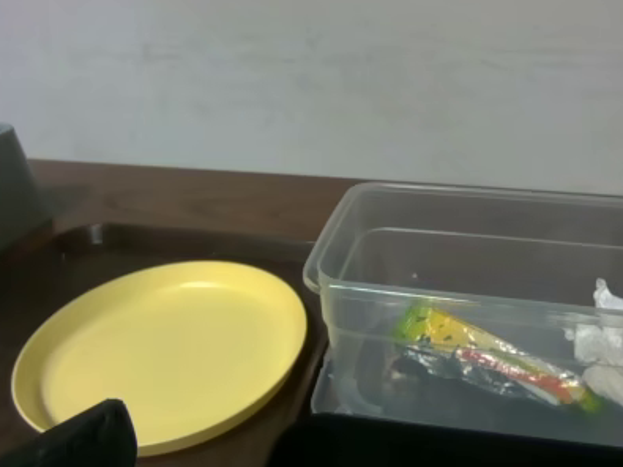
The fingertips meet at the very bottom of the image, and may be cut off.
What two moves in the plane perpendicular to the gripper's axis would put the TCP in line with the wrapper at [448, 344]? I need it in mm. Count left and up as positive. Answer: (-39, -88)
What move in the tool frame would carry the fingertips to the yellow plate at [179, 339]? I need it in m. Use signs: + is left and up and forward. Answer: (+0.142, -0.135, +0.235)
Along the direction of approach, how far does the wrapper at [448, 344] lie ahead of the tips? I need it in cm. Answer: 16.2
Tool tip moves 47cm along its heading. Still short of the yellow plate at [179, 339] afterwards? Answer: no
